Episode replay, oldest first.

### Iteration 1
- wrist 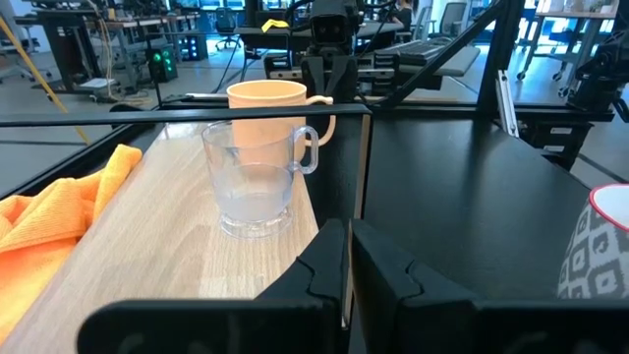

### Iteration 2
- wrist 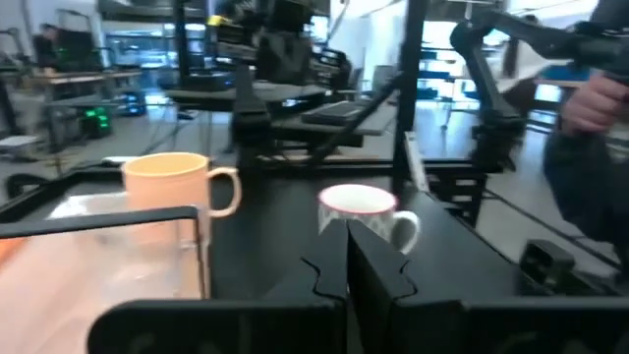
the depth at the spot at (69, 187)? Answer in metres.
about 0.636 m
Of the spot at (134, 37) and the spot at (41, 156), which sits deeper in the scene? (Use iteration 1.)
the spot at (134, 37)
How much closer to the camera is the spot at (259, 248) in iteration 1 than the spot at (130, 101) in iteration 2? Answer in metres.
4.387 m
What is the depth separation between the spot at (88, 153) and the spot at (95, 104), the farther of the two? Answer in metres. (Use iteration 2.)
about 0.861 m
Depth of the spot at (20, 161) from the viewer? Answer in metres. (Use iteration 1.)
about 2.437 m
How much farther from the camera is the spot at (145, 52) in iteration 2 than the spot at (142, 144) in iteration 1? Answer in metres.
3.985 m
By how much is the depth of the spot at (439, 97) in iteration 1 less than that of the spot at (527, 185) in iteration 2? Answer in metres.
2.605 m
